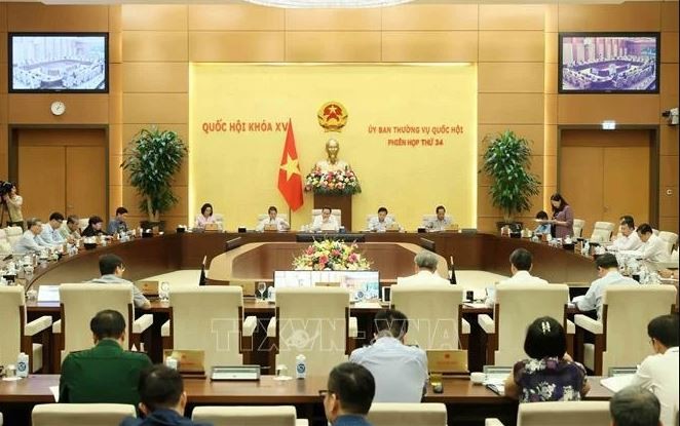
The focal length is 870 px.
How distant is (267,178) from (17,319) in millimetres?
9224

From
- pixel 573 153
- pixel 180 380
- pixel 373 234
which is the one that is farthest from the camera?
pixel 573 153

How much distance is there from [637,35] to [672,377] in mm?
12291

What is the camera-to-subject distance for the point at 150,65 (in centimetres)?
1441

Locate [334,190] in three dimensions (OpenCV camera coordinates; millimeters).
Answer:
(-92, -368, 14094)

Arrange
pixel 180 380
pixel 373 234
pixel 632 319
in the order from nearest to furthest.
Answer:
1. pixel 180 380
2. pixel 632 319
3. pixel 373 234

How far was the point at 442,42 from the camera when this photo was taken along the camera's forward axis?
14484 millimetres

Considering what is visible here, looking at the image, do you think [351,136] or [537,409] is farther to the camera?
[351,136]

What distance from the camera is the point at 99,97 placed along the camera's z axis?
14.7m

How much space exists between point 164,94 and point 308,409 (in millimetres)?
11215

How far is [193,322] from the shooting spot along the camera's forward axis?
557cm

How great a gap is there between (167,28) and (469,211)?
5.94 metres

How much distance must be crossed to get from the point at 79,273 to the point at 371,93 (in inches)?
268

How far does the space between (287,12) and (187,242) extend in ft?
14.2

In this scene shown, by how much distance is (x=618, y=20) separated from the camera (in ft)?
47.8

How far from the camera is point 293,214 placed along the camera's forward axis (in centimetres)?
1467

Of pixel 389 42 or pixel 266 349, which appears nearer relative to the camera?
pixel 266 349

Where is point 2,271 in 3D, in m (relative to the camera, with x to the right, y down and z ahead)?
(-2.91, 0.51, 7.47)

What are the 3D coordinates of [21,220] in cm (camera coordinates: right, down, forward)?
(-491, 11, 1332)

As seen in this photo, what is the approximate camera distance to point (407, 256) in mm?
10297

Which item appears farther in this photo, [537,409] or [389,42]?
[389,42]

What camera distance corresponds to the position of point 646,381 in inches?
137

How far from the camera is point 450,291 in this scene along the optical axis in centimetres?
566
